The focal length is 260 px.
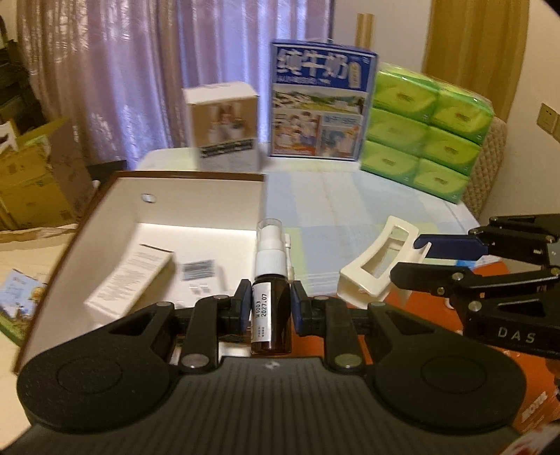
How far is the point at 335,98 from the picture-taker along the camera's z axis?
1.693ft

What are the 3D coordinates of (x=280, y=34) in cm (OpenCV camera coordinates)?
(4.2, -96.3, 108.8)

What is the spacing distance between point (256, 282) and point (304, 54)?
49.1cm

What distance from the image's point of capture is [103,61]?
1.016 m

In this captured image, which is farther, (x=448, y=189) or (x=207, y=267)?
(x=448, y=189)

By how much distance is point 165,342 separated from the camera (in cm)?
7.6

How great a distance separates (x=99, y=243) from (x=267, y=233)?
300 mm

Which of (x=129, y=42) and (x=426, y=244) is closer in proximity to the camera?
(x=426, y=244)

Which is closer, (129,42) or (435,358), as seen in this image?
(435,358)

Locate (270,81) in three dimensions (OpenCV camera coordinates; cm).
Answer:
(-0.5, -29.7, 49.6)

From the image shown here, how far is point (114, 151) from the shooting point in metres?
1.438

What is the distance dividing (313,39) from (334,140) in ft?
3.096

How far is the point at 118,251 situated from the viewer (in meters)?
0.383

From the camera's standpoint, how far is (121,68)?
1084mm

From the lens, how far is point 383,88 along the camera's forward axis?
444 millimetres

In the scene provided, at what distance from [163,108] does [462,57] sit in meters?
1.431

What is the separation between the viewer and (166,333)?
0.260 feet
